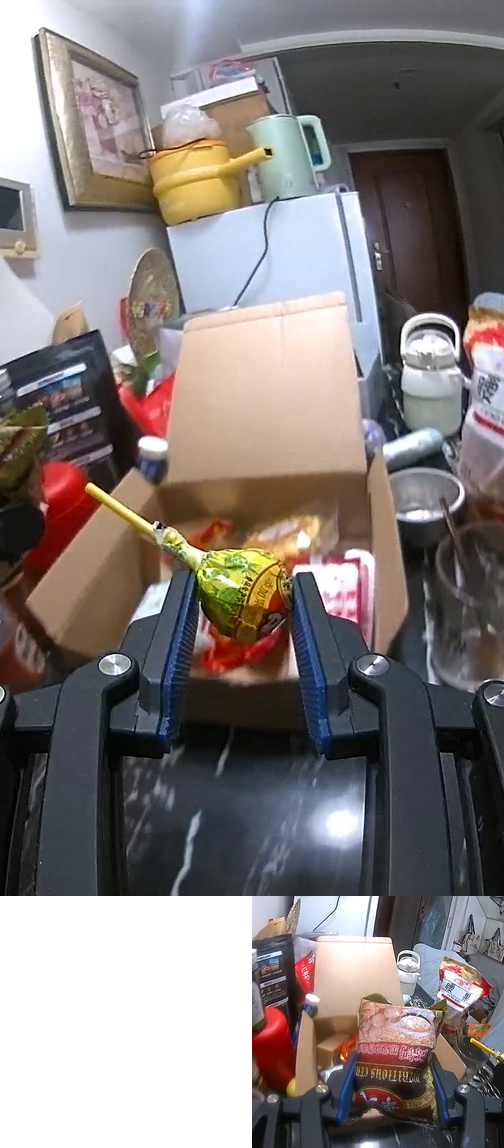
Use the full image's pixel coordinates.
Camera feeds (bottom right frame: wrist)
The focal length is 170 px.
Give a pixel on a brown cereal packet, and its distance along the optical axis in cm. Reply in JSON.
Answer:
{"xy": [396, 1045], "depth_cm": 8.9}

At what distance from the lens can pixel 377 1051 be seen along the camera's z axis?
9.4 cm

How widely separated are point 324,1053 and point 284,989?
0.161 metres

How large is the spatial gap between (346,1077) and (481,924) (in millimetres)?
2546

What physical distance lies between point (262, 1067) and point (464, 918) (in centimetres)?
230.7

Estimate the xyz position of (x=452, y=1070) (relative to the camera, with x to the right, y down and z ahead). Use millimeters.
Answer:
(134, 92, 286)

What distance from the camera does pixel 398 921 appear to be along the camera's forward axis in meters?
3.268

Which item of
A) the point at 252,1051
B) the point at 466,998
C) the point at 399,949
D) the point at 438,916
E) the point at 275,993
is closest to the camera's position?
the point at 252,1051

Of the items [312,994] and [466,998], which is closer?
[312,994]

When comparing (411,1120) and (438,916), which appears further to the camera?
(438,916)

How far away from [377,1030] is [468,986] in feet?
1.406

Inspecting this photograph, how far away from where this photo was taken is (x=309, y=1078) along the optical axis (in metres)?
0.243

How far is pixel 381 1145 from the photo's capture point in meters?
0.247

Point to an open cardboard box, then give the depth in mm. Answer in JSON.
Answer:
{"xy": [308, 1035], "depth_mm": 316}

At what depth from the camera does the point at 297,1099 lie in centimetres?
7.5

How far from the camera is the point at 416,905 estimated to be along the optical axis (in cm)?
264.3

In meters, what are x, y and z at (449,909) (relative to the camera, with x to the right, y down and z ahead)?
(0.842, -1.335, 1.588)

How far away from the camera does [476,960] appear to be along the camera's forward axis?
2.032 meters

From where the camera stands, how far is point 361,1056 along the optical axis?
0.326ft

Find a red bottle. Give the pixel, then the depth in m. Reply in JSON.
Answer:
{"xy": [271, 1045], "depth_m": 0.237}
